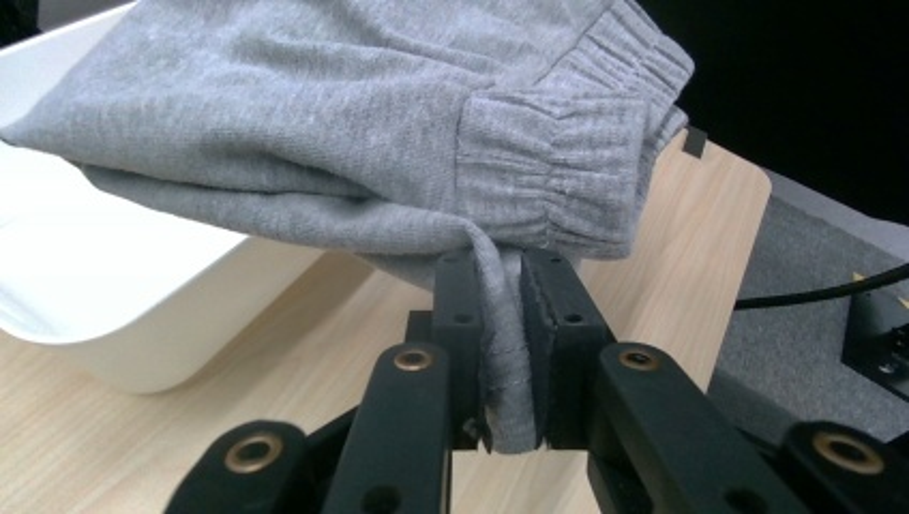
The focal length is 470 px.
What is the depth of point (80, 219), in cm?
32.3
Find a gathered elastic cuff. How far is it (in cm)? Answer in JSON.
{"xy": [547, 144], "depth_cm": 11.7}
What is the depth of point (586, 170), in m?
0.117
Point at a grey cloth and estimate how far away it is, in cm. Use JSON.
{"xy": [393, 131], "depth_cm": 11.9}
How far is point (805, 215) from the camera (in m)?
1.555
